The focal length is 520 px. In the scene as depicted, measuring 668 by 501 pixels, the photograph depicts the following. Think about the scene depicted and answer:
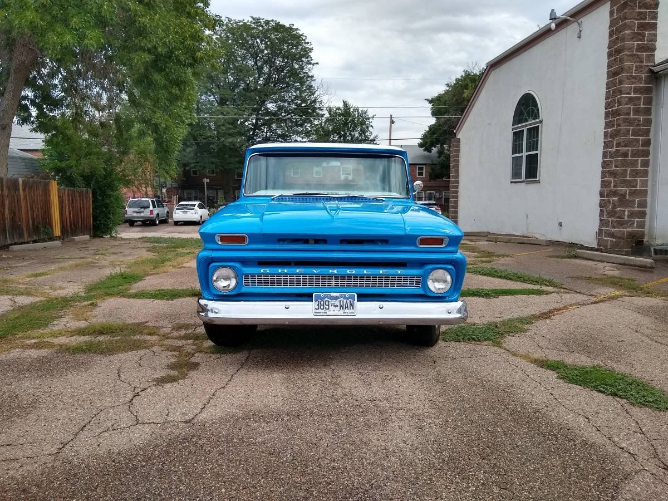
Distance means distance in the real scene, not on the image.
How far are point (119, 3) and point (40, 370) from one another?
10881 mm

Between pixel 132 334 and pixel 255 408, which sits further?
pixel 132 334

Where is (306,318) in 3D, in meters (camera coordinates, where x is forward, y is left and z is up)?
(3.96, 0.21, -0.52)

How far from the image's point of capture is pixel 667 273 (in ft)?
28.6

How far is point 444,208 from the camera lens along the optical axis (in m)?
50.6

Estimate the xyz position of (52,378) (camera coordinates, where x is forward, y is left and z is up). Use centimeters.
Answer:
(413, 226, -103)

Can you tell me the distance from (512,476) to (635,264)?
813 cm

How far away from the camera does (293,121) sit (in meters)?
45.1

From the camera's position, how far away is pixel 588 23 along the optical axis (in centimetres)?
1148

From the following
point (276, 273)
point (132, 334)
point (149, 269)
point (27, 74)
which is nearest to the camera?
point (276, 273)

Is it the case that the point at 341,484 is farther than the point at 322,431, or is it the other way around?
the point at 322,431

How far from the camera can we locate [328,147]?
17.5 ft

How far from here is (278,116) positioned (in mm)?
44312

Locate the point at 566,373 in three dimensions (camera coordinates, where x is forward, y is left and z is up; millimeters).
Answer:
(4199, -1899, -1005)

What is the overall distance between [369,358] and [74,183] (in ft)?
58.1

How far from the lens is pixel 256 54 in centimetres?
4384

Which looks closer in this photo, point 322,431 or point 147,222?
point 322,431

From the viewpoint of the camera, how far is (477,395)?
3.74 meters

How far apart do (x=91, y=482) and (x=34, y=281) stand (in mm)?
7430

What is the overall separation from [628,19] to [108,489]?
38.4 feet

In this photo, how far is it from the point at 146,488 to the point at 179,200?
5441 centimetres

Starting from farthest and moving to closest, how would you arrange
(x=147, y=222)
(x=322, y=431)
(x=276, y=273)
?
(x=147, y=222) > (x=276, y=273) > (x=322, y=431)

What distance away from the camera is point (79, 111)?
16344 mm
